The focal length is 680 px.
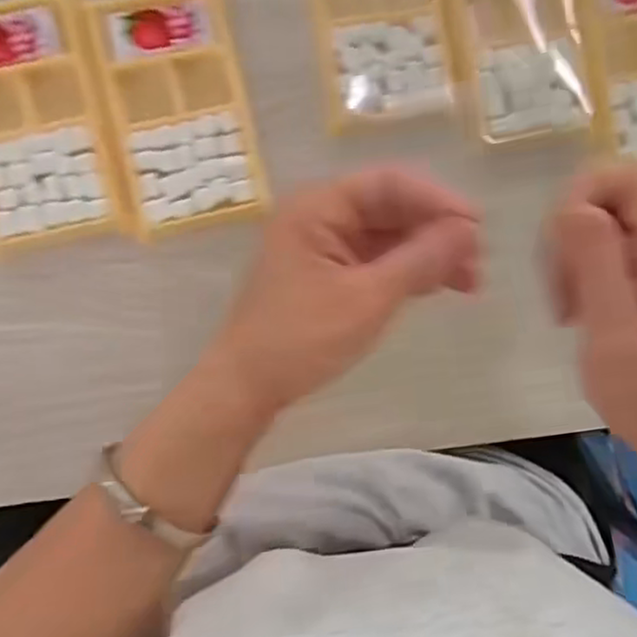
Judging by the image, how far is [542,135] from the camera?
399 mm

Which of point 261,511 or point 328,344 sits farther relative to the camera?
point 261,511

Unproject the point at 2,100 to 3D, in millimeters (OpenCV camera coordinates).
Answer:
(-172, -119, 378)

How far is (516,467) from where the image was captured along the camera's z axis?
1.399 ft

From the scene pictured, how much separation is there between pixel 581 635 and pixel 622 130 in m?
0.306

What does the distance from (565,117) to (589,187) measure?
0.177 meters

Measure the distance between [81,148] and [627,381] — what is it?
299mm

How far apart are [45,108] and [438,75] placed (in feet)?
0.734

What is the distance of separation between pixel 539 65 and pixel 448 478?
0.819ft

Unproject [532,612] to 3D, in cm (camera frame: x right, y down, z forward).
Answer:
(6.7, 9.2, 21.6)

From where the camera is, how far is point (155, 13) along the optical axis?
1.252ft

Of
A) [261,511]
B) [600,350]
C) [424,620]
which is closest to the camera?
[424,620]

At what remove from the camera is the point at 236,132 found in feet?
1.275

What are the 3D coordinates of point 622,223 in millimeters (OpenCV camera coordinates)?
(110, -34, 239)

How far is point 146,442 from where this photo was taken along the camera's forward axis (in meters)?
0.270

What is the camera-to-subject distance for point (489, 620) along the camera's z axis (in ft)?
0.706

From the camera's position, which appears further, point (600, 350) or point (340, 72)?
point (340, 72)

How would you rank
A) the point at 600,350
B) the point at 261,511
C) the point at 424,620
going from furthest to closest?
the point at 261,511 → the point at 600,350 → the point at 424,620

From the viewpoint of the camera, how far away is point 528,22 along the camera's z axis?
0.394 metres

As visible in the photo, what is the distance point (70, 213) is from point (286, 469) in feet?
0.605

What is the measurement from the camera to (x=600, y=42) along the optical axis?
0.396 meters

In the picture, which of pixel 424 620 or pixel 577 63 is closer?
pixel 424 620

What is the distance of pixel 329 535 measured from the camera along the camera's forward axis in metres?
0.361
